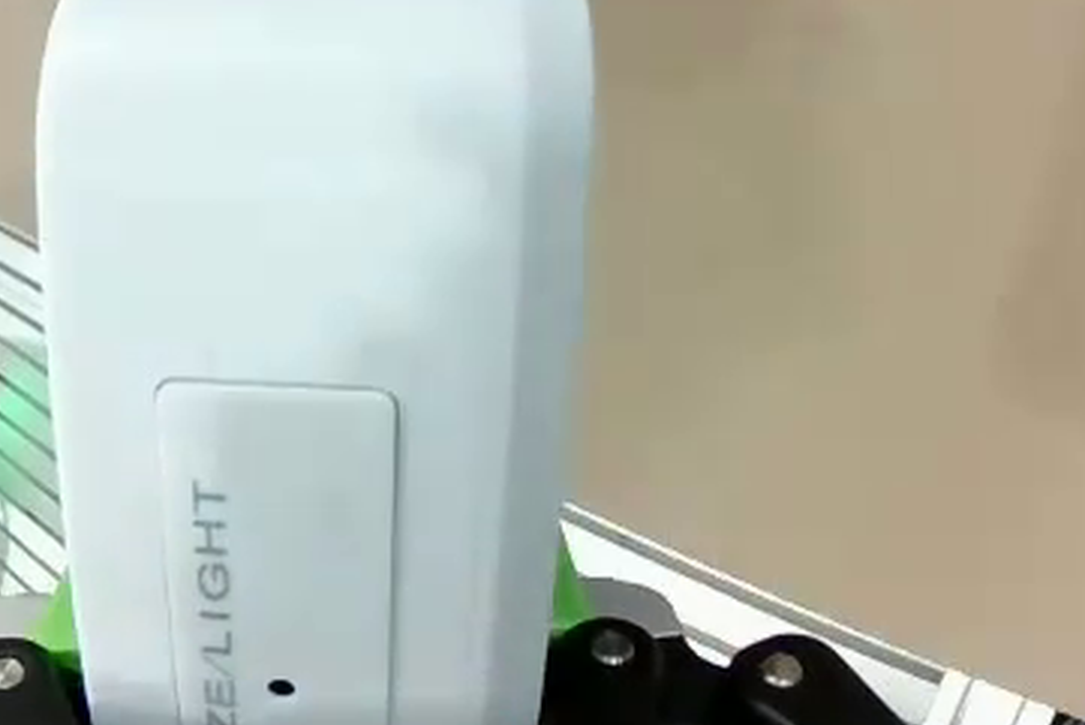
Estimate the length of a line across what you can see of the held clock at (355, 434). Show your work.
Physical size ~ 4.3 cm
Edge pixels: (58, 434), (563, 434)
Size in the image = 563 - 58 = 505 px
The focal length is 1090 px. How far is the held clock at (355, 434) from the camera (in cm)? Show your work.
Depth = focal length * physical size / size in the image = 1090 * 4.3 / 505 = 9.3 cm
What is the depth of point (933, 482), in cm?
33.4
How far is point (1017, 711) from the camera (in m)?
0.416
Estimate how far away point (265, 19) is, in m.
0.084
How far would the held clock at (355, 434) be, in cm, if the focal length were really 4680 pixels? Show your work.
Depth = focal length * physical size / size in the image = 4680 * 4.3 / 505 = 39.8 cm
